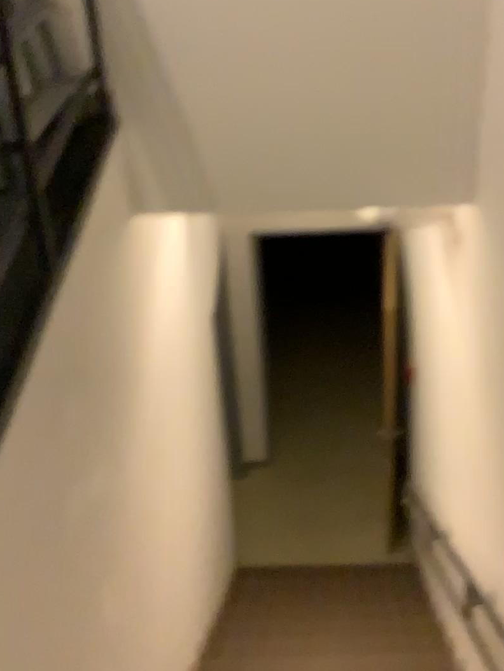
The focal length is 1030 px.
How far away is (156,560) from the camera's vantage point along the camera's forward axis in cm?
395

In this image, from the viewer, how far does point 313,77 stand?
3.31m

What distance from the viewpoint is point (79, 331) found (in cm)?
293

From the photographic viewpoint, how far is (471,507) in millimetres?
3655

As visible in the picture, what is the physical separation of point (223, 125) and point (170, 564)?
1.83 m

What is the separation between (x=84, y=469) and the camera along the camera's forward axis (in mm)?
2932

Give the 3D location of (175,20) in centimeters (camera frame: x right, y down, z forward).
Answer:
(-24, -99, 322)

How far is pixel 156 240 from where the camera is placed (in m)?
4.31

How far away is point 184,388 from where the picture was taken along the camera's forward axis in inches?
194

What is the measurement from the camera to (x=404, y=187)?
349 centimetres

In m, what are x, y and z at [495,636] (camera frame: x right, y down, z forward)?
(0.74, 0.91, 3.15)

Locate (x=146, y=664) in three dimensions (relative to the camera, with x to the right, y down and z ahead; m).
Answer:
(-0.36, 1.12, 3.60)

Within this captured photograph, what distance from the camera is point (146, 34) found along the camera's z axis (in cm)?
325
